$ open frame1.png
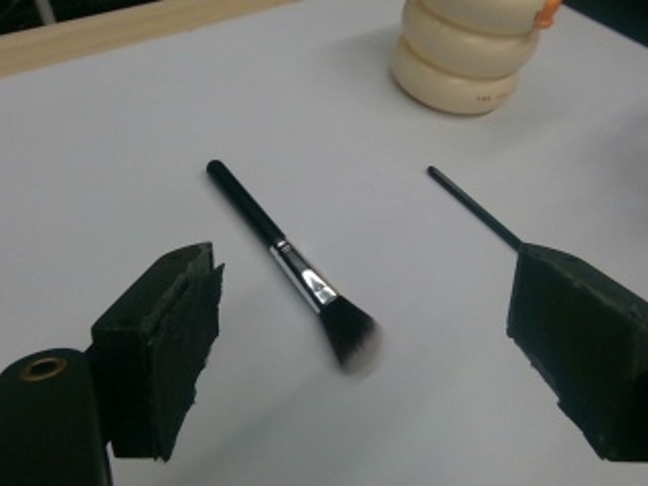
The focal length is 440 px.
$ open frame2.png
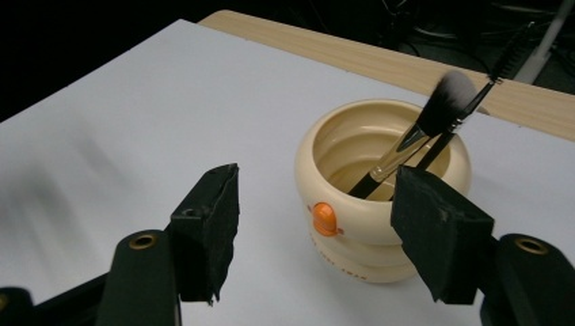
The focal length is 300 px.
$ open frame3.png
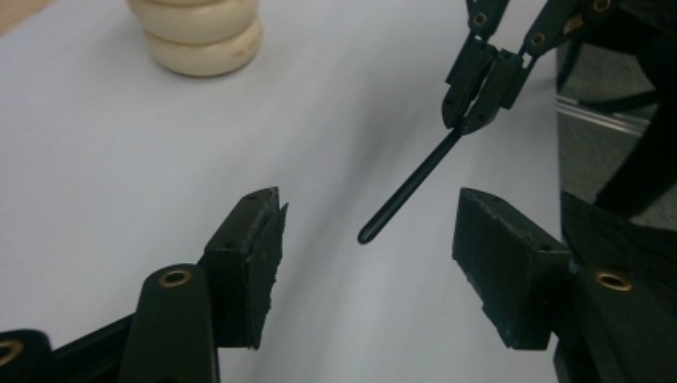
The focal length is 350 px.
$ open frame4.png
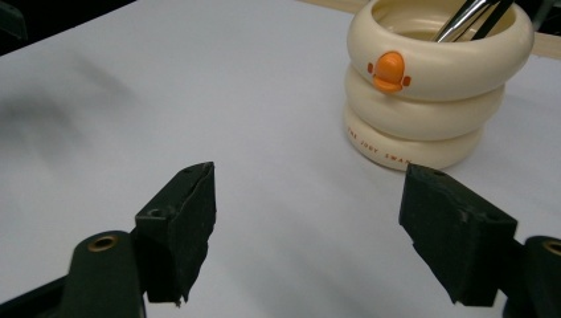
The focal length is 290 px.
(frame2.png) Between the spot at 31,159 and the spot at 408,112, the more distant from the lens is the spot at 31,159.
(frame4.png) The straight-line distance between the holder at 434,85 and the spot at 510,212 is 10.5 centimetres.
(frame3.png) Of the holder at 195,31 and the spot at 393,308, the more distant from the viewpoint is the holder at 195,31.
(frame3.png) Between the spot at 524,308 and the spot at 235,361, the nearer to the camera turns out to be the spot at 524,308.
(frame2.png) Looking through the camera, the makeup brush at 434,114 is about 16.2 centimetres away.
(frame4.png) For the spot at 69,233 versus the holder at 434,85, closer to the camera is the holder at 434,85.
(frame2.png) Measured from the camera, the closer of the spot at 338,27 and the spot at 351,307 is the spot at 351,307.
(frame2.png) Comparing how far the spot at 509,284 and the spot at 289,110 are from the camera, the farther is the spot at 289,110.
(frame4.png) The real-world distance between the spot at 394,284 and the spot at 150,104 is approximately 28.4 centimetres.
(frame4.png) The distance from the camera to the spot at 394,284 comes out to 16.4 centimetres.
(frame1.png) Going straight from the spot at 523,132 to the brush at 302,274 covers 22.1 centimetres.
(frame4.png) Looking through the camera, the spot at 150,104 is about 30.9 centimetres away.
